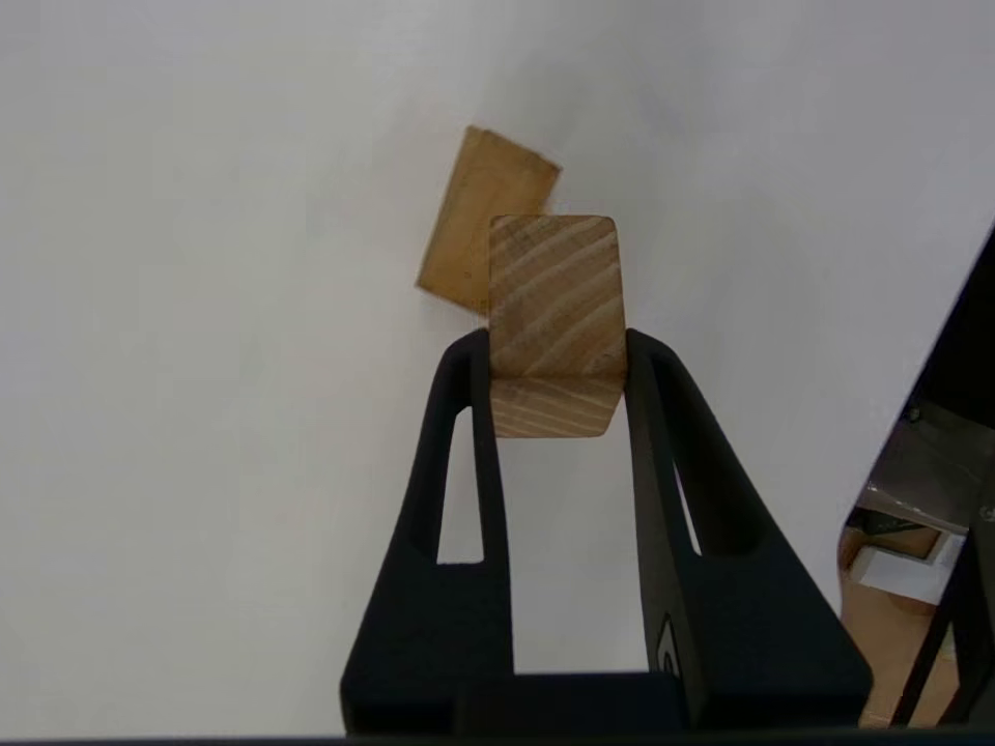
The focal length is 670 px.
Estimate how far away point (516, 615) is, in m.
0.33
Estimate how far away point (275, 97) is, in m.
0.26
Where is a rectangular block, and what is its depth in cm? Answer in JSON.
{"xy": [555, 312], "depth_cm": 12.2}
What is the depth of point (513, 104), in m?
0.26
